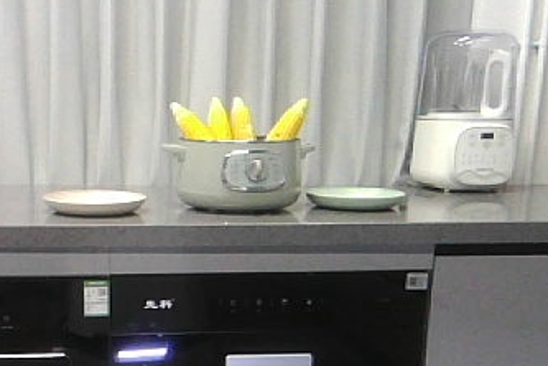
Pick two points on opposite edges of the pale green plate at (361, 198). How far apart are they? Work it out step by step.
True size ≈ 18.4 cm
Endpoints: (308, 196), (405, 200)
Apparent size = √((405 - 308)² + (200 - 196)²) = 97 px
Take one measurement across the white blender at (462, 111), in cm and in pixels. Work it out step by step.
True size ≈ 22.3 cm
Endpoints: (417, 110), (514, 114)
Apparent size = √((514 - 417)² + (114 - 110)²) = 97 px
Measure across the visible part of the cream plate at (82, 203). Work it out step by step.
True size ≈ 17.6 cm
Endpoints: (45, 203), (142, 203)
Apparent size = 142 - 45 = 97 px
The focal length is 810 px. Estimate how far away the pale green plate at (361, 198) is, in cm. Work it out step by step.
Distance from the camera = focal length · true size / apparent size = 810 · 18.4 / 97 = 153.6 cm
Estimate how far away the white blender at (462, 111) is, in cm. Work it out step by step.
Distance from the camera = focal length · true size / apparent size = 810 · 22.3 / 97 = 186.2 cm
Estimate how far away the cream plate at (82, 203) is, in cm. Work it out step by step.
Distance from the camera = focal length · true size / apparent size = 810 · 17.6 / 97 = 147.0 cm
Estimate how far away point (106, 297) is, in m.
1.423
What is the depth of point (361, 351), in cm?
150.9
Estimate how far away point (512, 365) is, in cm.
154.5
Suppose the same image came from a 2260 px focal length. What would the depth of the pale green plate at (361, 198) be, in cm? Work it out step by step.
Distance from the camera = focal length · true size / apparent size = 2260 · 18.4 / 97 = 428.7 cm
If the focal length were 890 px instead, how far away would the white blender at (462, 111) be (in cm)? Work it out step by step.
Distance from the camera = focal length · true size / apparent size = 890 · 22.3 / 97 = 204.6 cm
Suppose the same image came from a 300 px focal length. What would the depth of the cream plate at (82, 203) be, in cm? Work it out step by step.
Distance from the camera = focal length · true size / apparent size = 300 · 17.6 / 97 = 54.4 cm
